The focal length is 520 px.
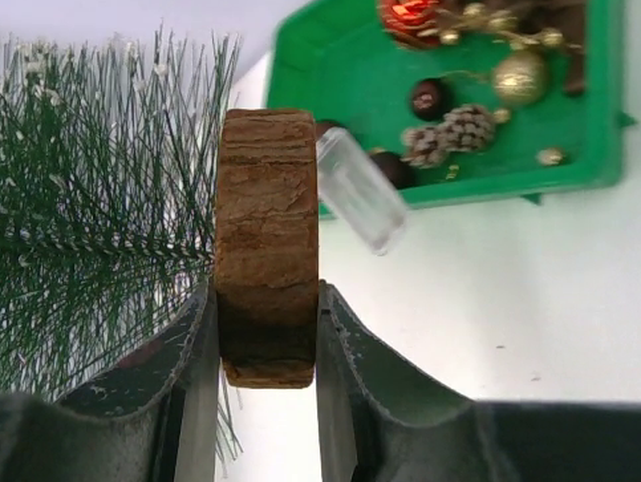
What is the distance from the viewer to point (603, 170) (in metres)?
0.294

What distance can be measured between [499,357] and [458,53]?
0.259 m

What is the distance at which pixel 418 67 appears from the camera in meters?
0.494

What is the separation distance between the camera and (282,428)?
544 millimetres

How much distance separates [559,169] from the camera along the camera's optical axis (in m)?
0.307

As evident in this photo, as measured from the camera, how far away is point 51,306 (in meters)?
0.169

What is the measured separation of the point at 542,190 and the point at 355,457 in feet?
0.972

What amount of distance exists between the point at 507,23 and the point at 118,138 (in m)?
0.315

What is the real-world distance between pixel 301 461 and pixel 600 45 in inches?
16.78

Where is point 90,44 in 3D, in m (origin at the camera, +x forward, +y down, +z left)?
(0.713, -0.281, 0.329)

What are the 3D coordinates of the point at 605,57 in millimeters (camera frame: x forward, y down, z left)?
(299, -104, -161)

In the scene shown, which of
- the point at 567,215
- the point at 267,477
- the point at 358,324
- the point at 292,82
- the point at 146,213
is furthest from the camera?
the point at 292,82

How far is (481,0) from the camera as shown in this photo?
40.7 cm

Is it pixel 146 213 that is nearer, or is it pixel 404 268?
pixel 146 213

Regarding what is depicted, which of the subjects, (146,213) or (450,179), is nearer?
(146,213)

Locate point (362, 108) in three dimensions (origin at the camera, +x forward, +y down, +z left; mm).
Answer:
(548, -140, -44)

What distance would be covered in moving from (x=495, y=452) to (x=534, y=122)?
1.304 ft

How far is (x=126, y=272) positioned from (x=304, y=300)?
72 millimetres

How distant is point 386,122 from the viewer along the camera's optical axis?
0.514 meters

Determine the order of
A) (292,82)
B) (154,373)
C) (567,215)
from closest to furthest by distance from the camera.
1. (154,373)
2. (567,215)
3. (292,82)

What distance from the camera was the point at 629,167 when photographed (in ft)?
1.101

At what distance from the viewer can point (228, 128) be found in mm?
137

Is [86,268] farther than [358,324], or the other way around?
[86,268]
